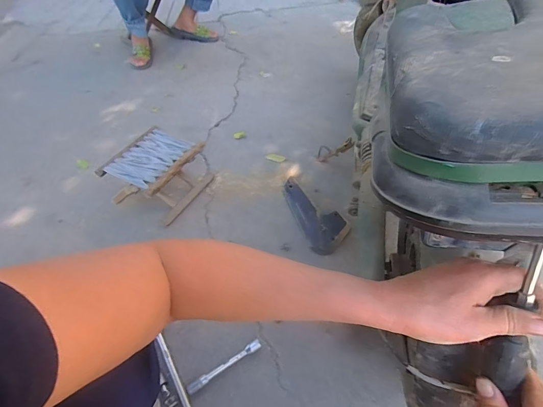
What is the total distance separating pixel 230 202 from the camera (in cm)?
94.9

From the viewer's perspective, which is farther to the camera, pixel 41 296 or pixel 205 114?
pixel 205 114

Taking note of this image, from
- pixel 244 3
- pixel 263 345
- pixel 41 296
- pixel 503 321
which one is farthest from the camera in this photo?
pixel 244 3

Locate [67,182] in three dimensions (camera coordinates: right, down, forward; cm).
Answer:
(-67.4, -7.0, 102.5)

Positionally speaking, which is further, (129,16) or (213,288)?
(129,16)

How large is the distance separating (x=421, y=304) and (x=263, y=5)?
2.314 meters

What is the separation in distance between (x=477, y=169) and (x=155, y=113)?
4.170 feet

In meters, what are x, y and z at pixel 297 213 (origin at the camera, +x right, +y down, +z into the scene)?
(0.074, 0.029, 0.896)

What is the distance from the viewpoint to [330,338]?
66.7cm

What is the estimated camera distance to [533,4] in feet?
0.897

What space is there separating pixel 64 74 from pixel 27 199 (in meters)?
0.881

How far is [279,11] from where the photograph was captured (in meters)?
2.008

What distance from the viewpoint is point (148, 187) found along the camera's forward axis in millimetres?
805

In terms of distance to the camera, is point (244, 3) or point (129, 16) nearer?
point (129, 16)

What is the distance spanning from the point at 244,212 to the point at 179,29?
1.374 metres

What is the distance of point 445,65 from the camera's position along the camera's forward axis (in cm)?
22.9

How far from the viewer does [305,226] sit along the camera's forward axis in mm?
868

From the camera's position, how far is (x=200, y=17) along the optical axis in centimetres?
188.7

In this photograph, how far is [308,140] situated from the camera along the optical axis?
3.645 feet

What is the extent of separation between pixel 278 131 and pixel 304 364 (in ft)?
2.639

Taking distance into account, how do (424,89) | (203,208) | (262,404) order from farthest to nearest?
(203,208)
(262,404)
(424,89)

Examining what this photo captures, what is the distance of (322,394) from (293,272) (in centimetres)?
45.4

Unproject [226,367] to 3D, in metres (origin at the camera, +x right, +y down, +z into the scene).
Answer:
(-0.092, 0.334, 0.631)
